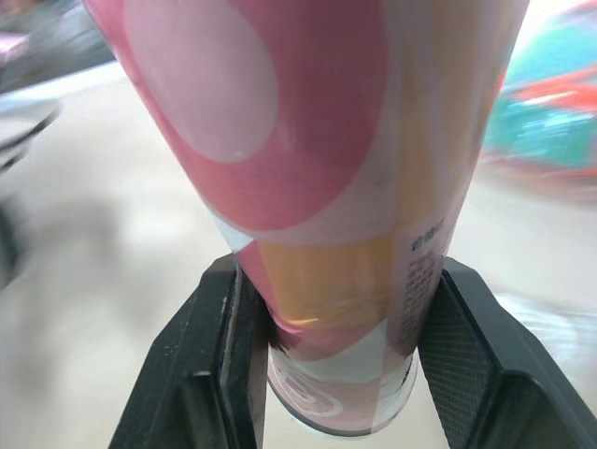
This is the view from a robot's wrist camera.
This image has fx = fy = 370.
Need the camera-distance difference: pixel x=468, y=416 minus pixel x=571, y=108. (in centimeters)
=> -20.3
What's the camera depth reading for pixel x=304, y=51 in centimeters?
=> 3.5
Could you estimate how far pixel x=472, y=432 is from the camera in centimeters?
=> 6.1
